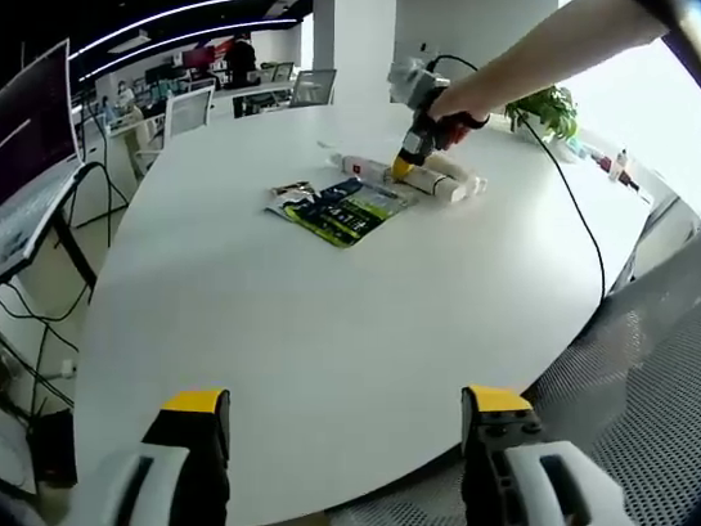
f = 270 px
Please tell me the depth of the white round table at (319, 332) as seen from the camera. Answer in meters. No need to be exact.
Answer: Depth: 0.22 meters.
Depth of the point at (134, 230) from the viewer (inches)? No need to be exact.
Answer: 13 inches.
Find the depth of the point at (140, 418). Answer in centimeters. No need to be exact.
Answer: That's 14 centimeters.
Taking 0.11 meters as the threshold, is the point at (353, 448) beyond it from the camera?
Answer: Yes.
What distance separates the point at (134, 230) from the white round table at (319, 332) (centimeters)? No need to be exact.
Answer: It's about 37 centimeters.
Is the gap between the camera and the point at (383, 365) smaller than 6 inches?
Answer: No.
